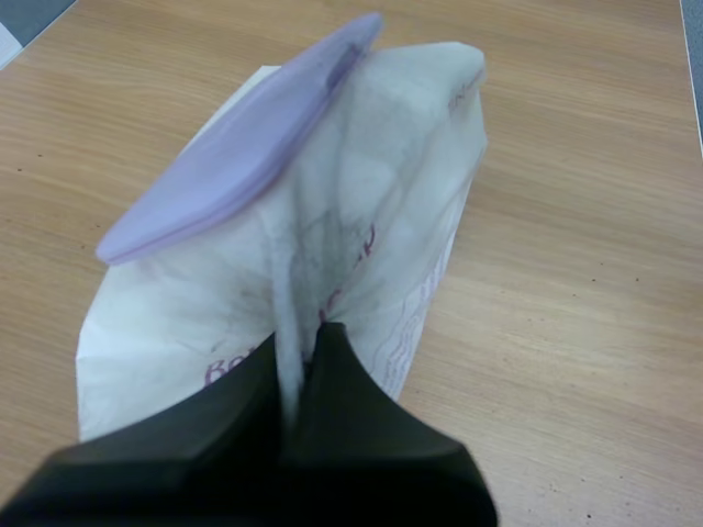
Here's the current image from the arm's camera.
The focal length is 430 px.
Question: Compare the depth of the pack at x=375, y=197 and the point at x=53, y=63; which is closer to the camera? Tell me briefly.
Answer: The pack at x=375, y=197 is closer to the camera.

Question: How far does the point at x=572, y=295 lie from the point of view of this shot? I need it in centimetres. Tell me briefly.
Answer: That's 22.1 cm.

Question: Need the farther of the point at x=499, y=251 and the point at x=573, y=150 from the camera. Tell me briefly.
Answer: The point at x=573, y=150 is further.

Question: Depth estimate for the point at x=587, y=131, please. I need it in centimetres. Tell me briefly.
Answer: The point at x=587, y=131 sits about 28.0 cm away.

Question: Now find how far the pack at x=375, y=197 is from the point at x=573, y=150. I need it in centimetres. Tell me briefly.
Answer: About 17.5 cm, straight-line.

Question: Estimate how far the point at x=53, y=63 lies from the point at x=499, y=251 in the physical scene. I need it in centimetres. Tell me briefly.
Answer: Approximately 30.5 cm.

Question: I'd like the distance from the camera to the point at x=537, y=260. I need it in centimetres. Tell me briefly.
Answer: About 22.9 cm.

